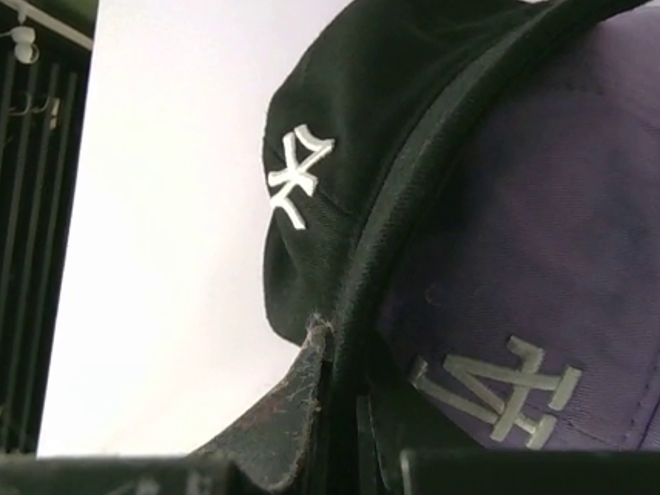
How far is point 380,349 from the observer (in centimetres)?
11.8

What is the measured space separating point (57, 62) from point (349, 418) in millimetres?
3070

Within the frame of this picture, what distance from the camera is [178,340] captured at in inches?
37.24

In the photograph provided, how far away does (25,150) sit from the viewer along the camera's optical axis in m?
2.660

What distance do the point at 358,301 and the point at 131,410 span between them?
3.118 ft

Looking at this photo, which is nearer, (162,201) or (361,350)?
(361,350)

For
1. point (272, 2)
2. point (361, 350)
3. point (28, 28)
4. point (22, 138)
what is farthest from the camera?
point (22, 138)

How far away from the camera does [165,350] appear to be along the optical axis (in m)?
0.950

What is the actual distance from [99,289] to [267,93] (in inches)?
15.67

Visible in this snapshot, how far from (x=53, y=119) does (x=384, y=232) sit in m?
3.031

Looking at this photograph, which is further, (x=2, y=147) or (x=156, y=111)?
(x=2, y=147)

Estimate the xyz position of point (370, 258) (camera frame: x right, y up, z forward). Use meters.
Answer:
(0.007, -0.002, 0.103)

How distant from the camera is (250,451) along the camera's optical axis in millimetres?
74

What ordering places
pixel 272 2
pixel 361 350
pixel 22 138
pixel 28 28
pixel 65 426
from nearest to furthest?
pixel 361 350 → pixel 272 2 → pixel 65 426 → pixel 28 28 → pixel 22 138

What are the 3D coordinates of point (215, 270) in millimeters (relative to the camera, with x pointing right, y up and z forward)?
(-172, -35, 929)

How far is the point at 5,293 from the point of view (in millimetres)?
2702

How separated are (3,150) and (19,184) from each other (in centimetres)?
18.1

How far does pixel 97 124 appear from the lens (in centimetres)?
93.6

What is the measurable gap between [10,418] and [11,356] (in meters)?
0.309

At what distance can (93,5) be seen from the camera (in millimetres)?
2570

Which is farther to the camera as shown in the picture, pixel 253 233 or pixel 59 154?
pixel 59 154

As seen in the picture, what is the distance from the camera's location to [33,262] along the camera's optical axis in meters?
2.848

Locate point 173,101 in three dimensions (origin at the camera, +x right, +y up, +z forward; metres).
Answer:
(-0.232, 0.219, 0.917)
